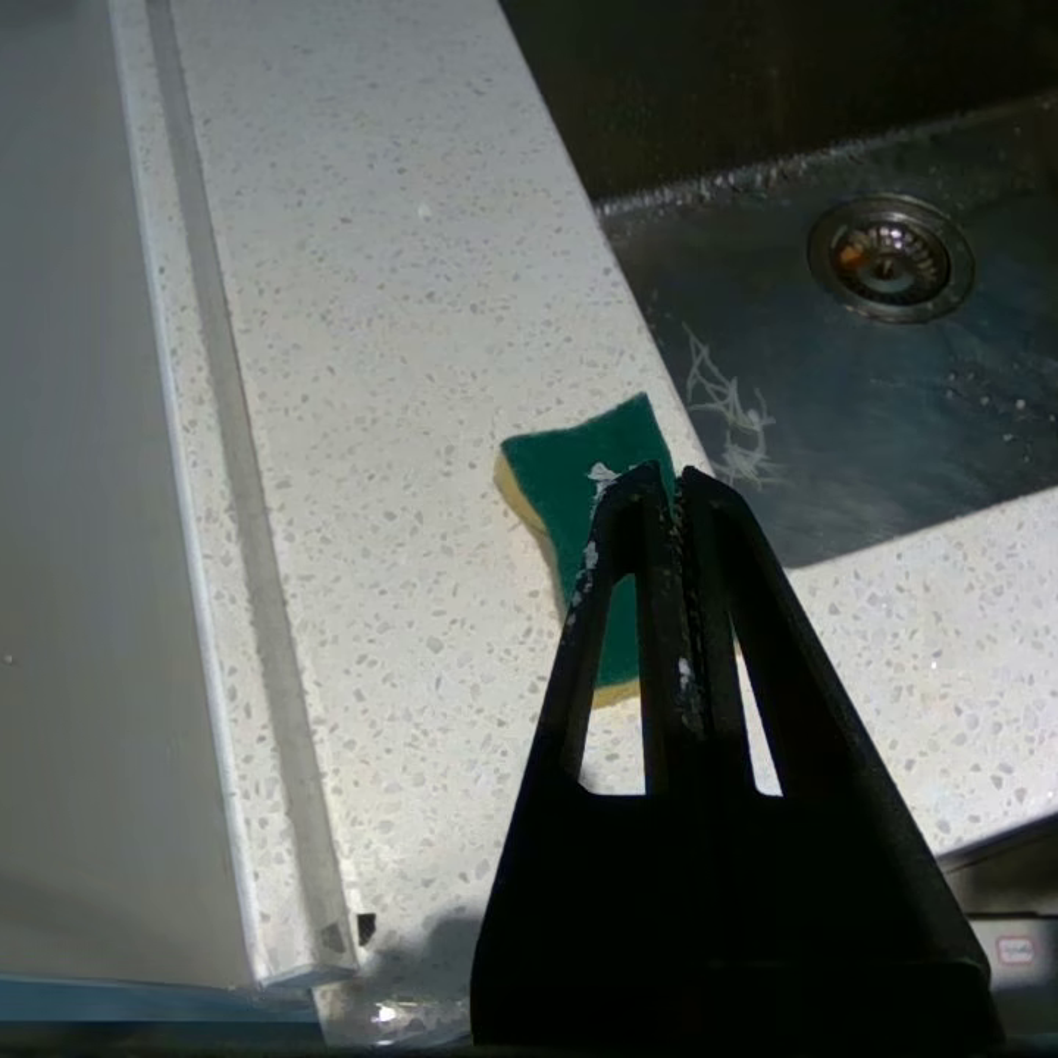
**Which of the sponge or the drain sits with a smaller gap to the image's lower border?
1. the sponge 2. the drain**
1

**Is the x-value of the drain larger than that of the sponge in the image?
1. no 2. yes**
2

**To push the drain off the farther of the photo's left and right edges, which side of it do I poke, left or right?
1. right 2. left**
1

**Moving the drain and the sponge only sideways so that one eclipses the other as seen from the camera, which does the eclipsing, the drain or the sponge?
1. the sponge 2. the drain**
1

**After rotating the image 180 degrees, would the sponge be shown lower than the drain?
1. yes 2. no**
2

